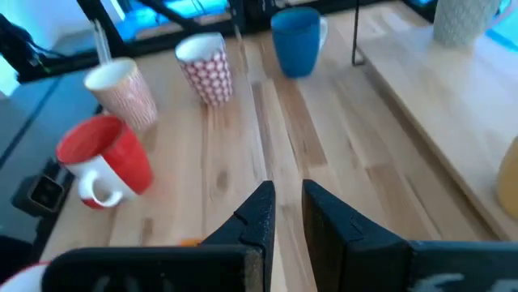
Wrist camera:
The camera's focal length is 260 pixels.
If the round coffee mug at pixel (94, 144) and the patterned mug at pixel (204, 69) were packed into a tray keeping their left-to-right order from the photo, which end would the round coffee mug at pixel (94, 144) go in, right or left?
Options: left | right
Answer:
left
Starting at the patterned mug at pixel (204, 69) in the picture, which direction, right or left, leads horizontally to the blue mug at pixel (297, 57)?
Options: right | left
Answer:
right
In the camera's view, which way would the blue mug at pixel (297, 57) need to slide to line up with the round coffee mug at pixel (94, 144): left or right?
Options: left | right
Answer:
left
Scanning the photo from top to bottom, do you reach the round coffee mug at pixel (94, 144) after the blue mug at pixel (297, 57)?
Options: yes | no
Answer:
yes
